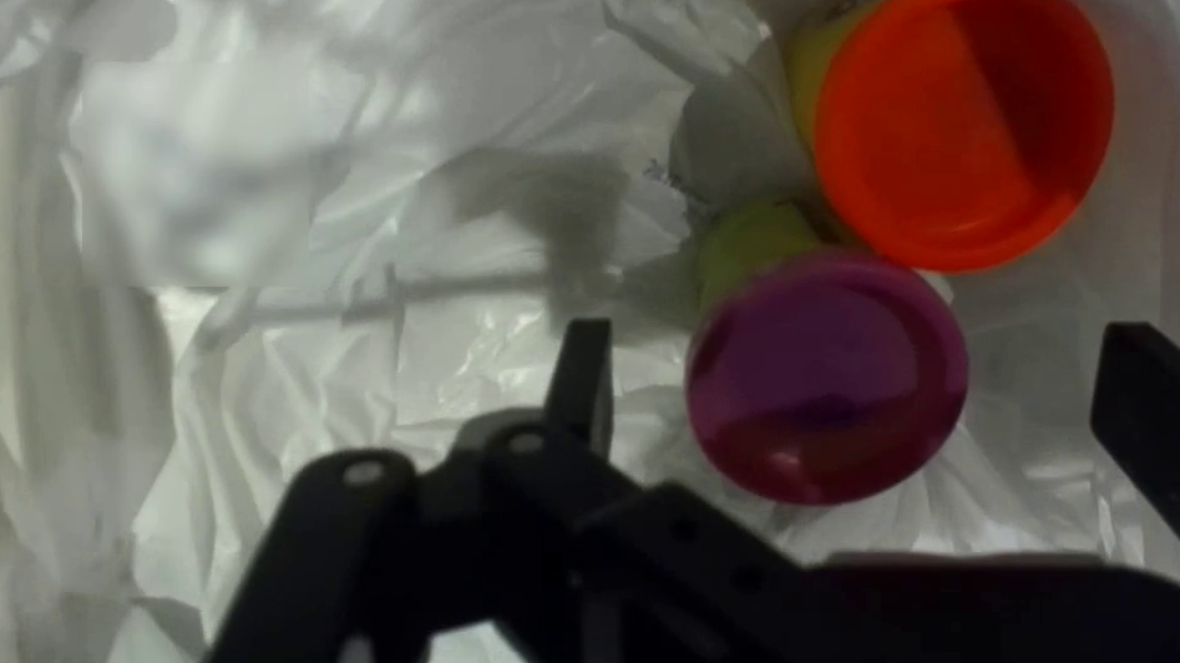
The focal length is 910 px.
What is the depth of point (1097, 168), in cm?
15.6
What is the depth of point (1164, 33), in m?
0.137
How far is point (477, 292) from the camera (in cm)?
19.9
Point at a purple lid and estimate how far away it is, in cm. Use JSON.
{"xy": [827, 364], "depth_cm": 16.6}
